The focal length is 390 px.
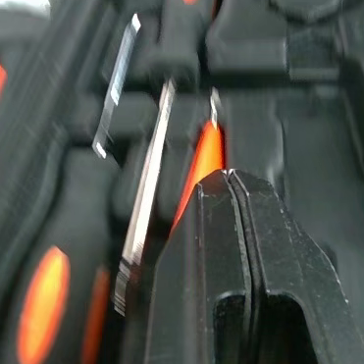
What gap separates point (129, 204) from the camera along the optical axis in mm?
130

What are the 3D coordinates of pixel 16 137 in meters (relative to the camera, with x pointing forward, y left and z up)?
(0.142, 0.060, 0.016)

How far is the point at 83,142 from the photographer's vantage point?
0.15m

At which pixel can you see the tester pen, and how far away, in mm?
(202, 162), 133 mm

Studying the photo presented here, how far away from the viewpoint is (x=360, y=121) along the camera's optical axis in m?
0.14

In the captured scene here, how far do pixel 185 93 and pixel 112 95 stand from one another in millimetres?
30

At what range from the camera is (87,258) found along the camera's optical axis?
11.9 cm

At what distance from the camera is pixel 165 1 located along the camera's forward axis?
7.58 inches

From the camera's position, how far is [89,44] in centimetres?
17.5

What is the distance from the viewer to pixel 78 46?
0.17m

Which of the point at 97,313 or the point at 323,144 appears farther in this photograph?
the point at 323,144

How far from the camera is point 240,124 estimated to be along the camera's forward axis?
138 millimetres

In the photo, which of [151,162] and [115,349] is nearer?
[115,349]

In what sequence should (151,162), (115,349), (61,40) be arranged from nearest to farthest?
1. (115,349)
2. (151,162)
3. (61,40)

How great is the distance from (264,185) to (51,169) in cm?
8.5

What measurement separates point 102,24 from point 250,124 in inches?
3.79

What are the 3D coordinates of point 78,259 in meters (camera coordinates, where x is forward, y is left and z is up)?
(0.118, 0.031, -0.023)

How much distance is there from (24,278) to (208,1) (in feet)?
0.48
